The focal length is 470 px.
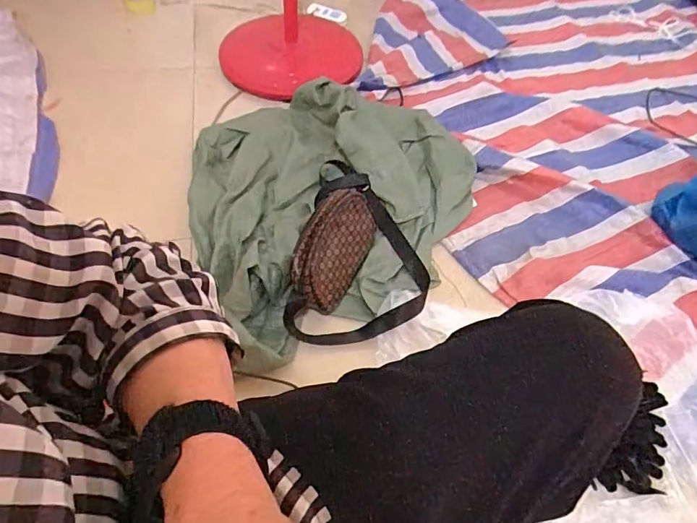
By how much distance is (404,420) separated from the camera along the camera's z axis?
36.5 centimetres

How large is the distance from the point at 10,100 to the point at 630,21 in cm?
195.3

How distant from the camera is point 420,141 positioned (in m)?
1.119

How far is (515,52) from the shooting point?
142.6 centimetres

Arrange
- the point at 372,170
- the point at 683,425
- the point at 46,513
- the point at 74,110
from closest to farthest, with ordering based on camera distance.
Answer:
the point at 46,513 → the point at 683,425 → the point at 372,170 → the point at 74,110

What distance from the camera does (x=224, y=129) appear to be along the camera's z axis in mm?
1145

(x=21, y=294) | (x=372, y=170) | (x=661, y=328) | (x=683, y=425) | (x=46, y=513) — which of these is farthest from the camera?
(x=372, y=170)

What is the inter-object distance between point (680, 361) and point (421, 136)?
0.699 meters

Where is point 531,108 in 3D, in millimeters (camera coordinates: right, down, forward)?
(486, -406, 1242)

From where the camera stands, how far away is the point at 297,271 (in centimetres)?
78.2

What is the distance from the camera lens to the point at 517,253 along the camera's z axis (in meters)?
0.999

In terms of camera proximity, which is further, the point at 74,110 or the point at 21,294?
the point at 74,110

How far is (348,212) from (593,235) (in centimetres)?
56.6

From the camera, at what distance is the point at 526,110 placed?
49.21 inches

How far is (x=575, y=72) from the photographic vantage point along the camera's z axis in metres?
1.418

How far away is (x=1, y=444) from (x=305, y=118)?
1083 mm

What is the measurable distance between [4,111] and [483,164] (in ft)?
4.116

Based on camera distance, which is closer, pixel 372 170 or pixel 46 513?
pixel 46 513

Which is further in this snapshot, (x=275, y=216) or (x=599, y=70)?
(x=599, y=70)

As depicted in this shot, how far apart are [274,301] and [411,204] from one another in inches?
14.62

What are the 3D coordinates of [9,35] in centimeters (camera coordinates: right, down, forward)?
(-106.5, -71.3, 147.1)

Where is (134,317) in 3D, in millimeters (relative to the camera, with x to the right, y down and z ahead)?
(-116, 30, 253)

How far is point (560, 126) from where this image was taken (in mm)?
1230
